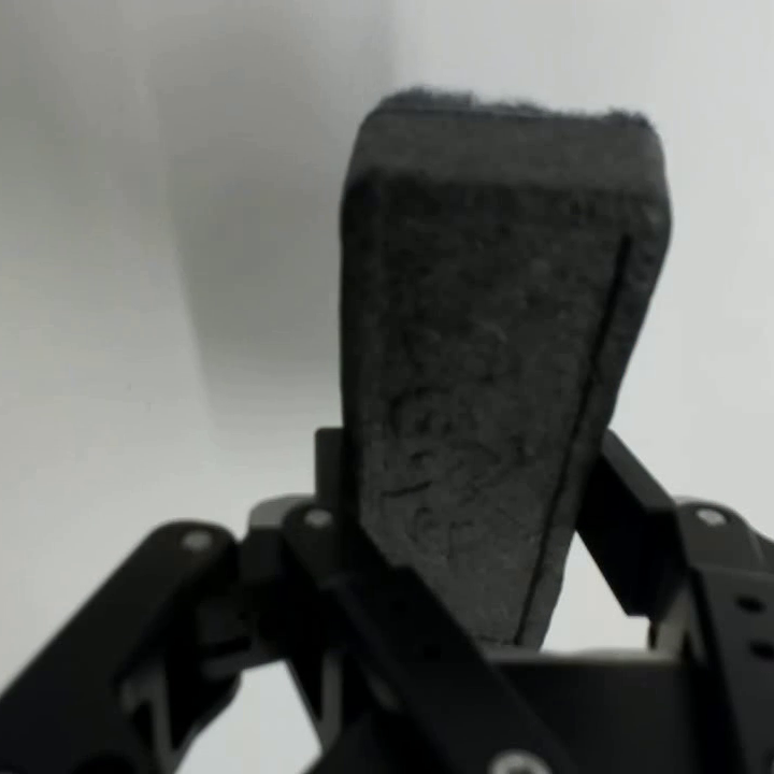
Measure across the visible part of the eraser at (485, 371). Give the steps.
True size ≈ 4.8 cm
Edge pixels: (341, 355), (619, 387)
Size in the image = √((619 - 341)² + (387 - 355)²) = 280 px
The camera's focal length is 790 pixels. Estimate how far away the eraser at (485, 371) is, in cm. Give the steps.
Depth = focal length × true size / size in the image = 790 × 4.8 / 280 = 13.5 cm
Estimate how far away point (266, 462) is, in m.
0.303
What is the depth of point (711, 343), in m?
0.261
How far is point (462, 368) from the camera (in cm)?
13.9
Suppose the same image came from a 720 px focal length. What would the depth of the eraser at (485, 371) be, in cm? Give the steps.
Depth = focal length × true size / size in the image = 720 × 4.8 / 280 = 12.3 cm
